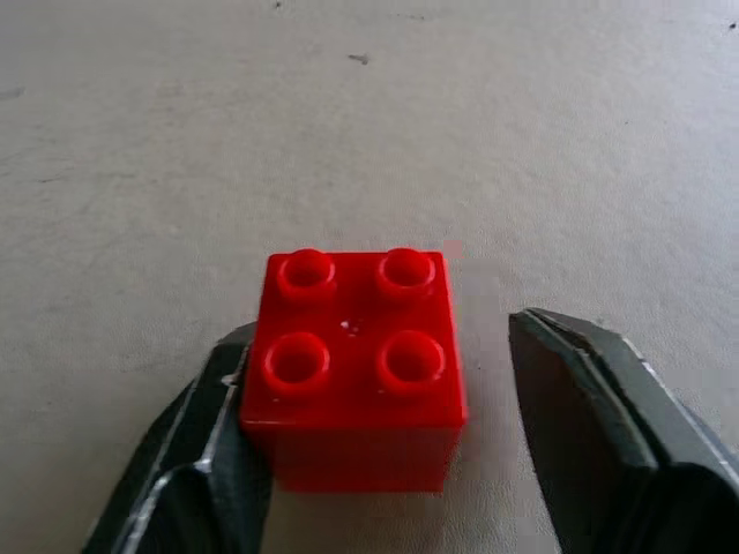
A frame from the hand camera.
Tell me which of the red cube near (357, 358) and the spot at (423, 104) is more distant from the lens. the spot at (423, 104)
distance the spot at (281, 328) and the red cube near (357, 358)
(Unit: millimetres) 13 mm
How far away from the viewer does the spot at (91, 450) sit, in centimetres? 9.4 cm
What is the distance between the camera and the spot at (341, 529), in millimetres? 83 mm
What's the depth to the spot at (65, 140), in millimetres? 147 mm
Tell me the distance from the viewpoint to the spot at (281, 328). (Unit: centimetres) 7.4 cm
